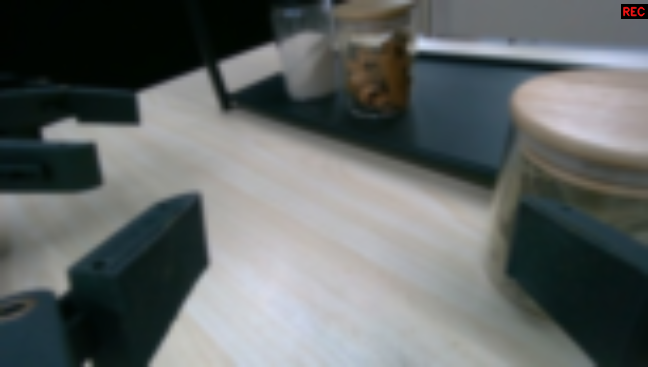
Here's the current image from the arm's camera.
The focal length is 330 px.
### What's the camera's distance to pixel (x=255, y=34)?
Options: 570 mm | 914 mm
914 mm

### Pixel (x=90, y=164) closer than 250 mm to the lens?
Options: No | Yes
Yes

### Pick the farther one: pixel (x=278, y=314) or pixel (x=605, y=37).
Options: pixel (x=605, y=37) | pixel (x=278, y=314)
pixel (x=605, y=37)

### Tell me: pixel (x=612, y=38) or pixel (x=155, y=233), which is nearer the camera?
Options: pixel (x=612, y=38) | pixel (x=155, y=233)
pixel (x=155, y=233)

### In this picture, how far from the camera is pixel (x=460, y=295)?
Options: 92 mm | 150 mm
150 mm

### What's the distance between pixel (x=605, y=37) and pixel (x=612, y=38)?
19 mm

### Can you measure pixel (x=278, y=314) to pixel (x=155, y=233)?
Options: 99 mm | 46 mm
99 mm

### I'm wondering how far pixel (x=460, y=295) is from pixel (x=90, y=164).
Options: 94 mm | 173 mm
173 mm

